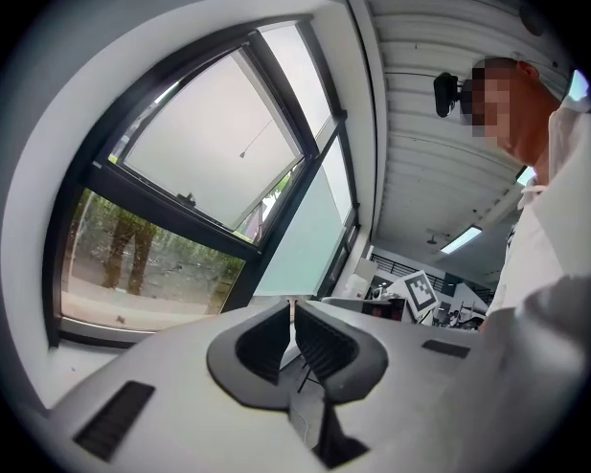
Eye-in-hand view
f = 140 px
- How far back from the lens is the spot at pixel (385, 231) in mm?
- approximately 3530 mm
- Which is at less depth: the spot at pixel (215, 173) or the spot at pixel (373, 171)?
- the spot at pixel (215, 173)
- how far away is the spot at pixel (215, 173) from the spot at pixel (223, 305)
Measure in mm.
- approximately 828 mm
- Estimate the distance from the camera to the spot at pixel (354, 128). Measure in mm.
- approximately 1250 mm
